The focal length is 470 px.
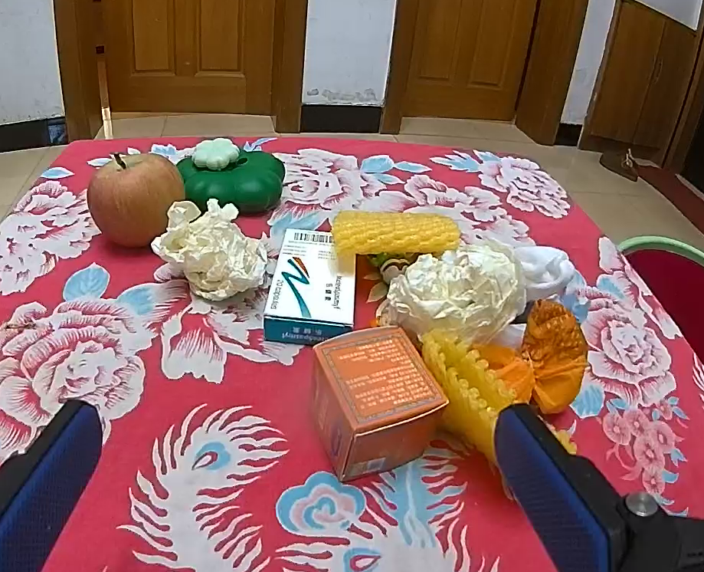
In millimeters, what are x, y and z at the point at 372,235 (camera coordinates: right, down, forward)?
(12, -30, 275)

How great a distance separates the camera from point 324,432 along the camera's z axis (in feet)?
0.683

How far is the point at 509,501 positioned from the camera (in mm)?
200

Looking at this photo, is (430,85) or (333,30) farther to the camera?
(430,85)

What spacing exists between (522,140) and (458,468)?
2.310 metres

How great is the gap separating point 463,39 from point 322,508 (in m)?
2.317

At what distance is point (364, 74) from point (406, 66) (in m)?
0.189

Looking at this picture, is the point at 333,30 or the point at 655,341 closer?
the point at 655,341

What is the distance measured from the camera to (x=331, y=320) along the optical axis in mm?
253

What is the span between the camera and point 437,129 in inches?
83.58

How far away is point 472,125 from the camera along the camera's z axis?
2.272 metres

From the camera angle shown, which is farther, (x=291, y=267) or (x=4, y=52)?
(x=4, y=52)

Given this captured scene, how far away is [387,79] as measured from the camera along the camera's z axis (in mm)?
1848

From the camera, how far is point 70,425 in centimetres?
8.9

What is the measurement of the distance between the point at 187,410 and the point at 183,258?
9.1cm

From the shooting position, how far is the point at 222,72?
6.095ft

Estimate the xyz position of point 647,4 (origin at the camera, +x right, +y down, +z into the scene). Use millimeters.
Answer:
(1612, -1434, 1785)

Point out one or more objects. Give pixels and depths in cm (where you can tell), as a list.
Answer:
- red apple (135, 200): 27.9 cm
- yellow foam net (468, 384)
- orange carton (376, 399): 18.5 cm
- green flower-shaped box (234, 181): 35.3 cm
- yellow corn cob (395, 231): 27.8 cm
